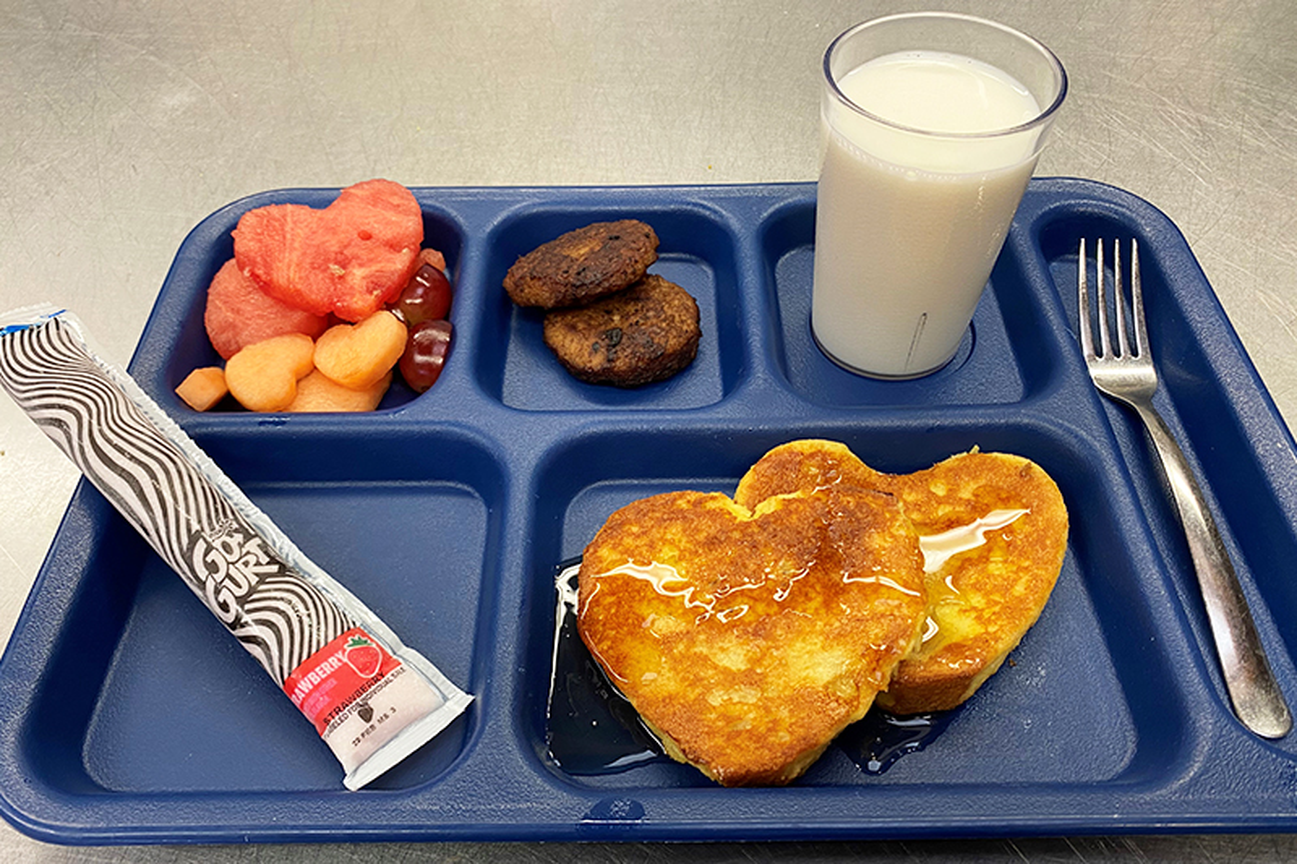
Q: how long the glass of milk at pixel <921, 182> in real life
A: 11.2 centimetres or so.
Q: What's the straight distance from the heart-shaped french toast at pixel <753, 621> over to the red watermelon chunk at pixel <334, 250>?
A: 20.0 centimetres or so.
Q: How much is the width of the glass of milk at pixel <921, 182>?
A: About 6.0 centimetres.
Q: In this picture, how far from the camera is the browned sausage patty at pixel <628, 334>?
A: I'd say 39.4 centimetres.
Q: need width of the heart-shaped french toast at pixel <753, 621>
A: Close to 9.5 centimetres.
